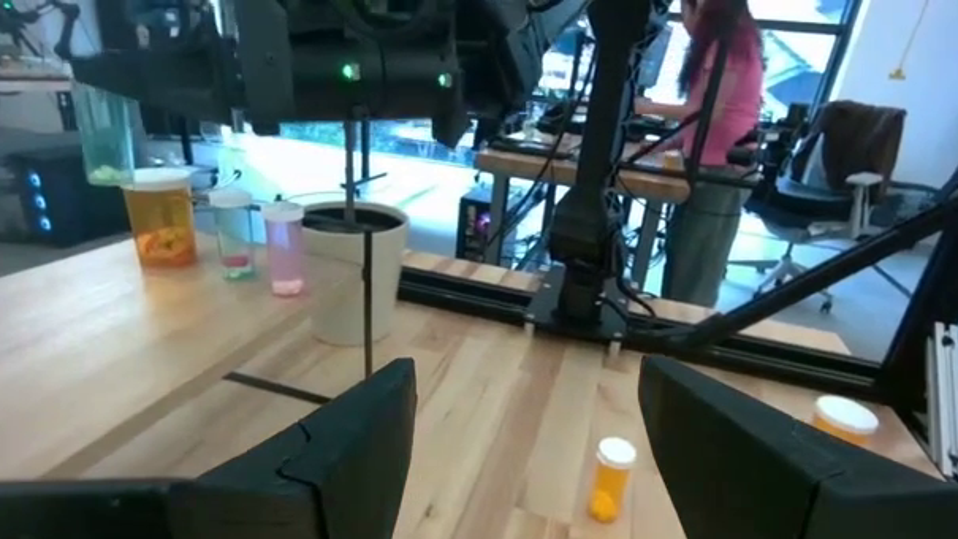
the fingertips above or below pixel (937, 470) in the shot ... Above.
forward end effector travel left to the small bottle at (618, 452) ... 8.3 in.
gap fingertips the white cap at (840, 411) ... 17.5 in.
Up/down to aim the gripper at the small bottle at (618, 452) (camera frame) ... Down.
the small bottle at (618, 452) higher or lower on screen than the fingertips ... Lower.
